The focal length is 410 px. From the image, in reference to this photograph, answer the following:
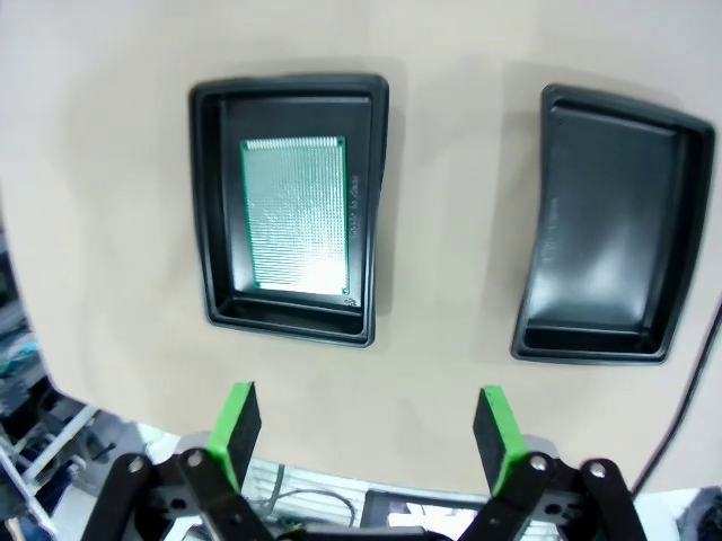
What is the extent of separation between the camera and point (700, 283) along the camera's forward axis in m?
0.25

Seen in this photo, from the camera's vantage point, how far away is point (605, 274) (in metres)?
0.27

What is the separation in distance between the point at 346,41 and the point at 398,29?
3.6 centimetres

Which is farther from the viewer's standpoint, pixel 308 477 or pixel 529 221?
pixel 308 477

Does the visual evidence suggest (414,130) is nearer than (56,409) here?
Yes

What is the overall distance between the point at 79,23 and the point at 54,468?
2475 millimetres

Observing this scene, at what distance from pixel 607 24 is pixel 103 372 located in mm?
613

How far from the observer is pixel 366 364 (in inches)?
13.32

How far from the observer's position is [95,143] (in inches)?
12.01

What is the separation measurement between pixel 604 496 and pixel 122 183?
39.1 cm

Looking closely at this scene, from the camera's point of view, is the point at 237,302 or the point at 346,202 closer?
the point at 346,202

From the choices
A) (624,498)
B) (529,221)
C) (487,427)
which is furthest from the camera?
(529,221)

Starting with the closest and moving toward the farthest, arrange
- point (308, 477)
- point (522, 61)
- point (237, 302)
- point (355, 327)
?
point (522, 61)
point (355, 327)
point (237, 302)
point (308, 477)

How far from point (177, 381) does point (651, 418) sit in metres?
0.49

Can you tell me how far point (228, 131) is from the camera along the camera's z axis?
28.0 centimetres

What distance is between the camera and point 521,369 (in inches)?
12.28

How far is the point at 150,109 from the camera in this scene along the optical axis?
28.4 centimetres

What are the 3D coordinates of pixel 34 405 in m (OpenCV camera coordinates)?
(-1.951, 0.748, 1.770)

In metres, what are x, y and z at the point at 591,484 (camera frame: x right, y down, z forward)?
(0.057, 0.050, 0.079)

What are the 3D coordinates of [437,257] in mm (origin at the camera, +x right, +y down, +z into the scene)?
(56, -17, 290)

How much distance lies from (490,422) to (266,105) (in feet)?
0.82

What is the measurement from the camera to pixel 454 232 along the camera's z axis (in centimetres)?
28.0

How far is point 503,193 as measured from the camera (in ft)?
0.86
